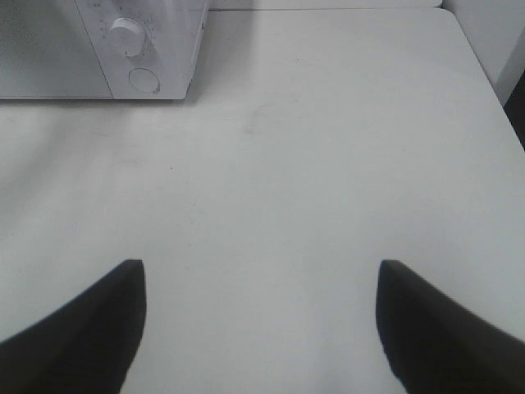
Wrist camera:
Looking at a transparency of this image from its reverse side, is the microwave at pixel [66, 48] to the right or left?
Right
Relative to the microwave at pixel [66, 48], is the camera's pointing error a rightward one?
Yes
